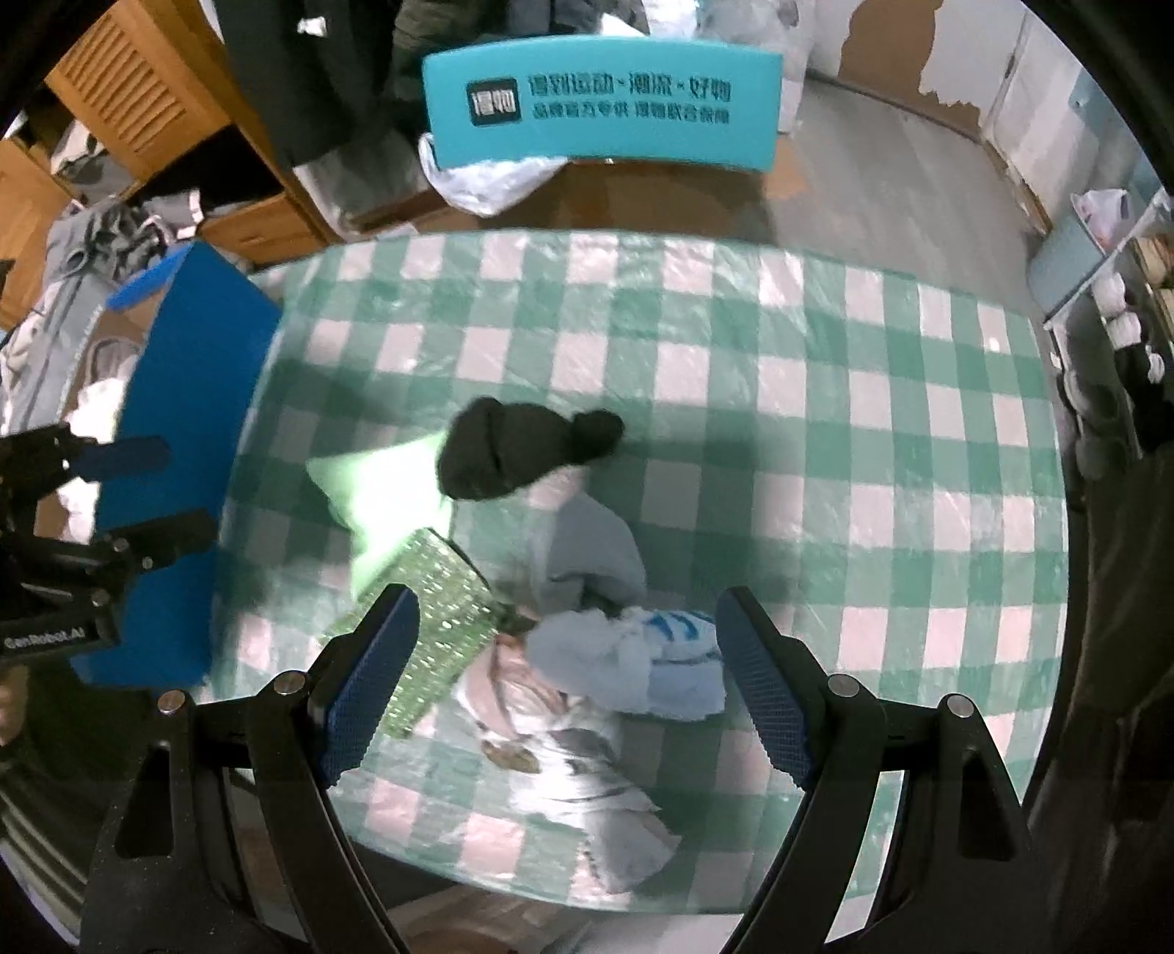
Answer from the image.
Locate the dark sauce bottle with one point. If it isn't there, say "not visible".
not visible

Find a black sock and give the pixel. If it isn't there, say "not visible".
525,452

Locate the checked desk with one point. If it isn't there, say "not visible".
844,353

